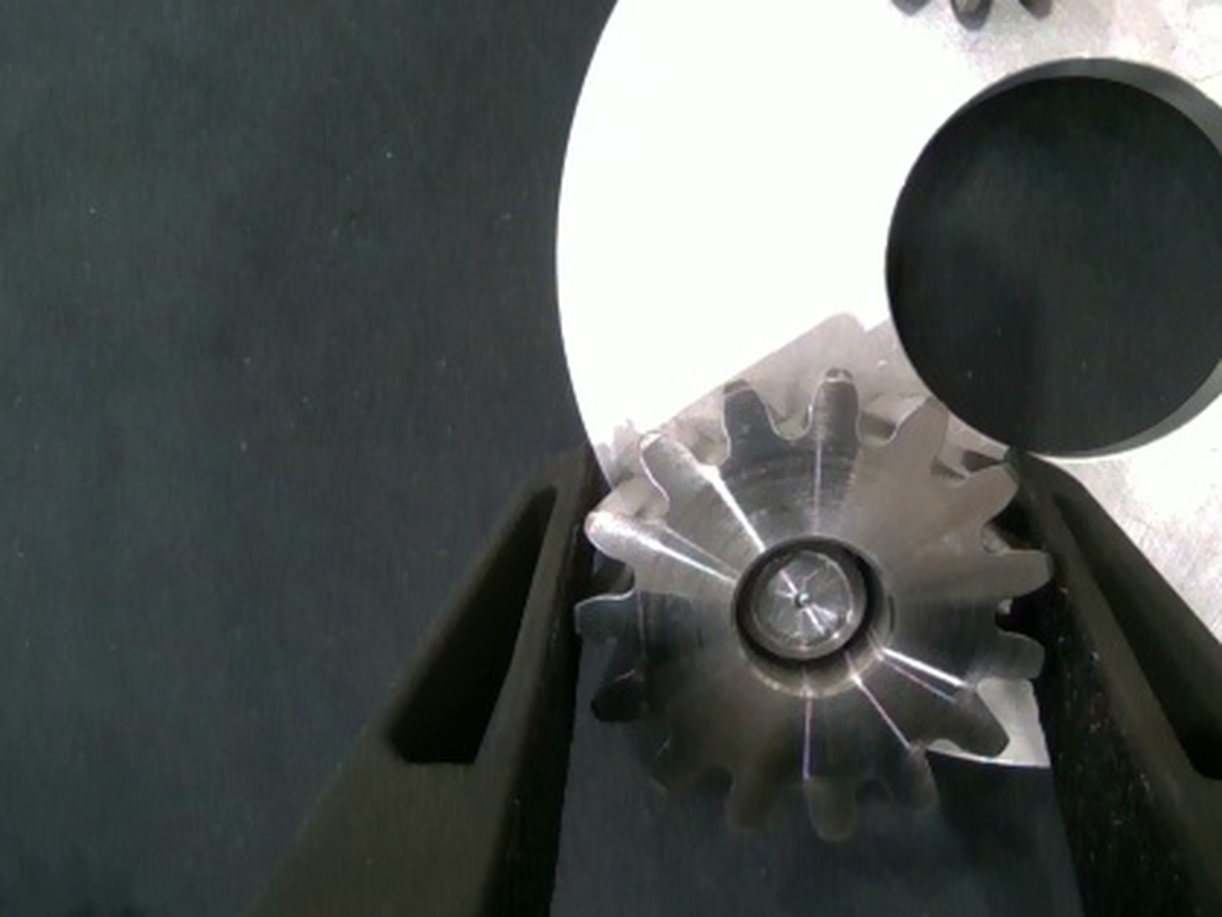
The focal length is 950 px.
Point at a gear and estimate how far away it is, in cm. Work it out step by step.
Location: (816, 650)
Edge pixels: (792, 783), (837, 375)
Size in pixels = √((837 - 792)² + (783 - 375)²) = 410 px
Physical size ≈ 4.3 cm
Distance = focal length · physical size / size in pixels = 950 · 4.3 / 410 = 10.0 cm
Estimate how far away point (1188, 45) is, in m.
0.119
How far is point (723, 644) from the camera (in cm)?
9.7
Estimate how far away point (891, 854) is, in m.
0.148
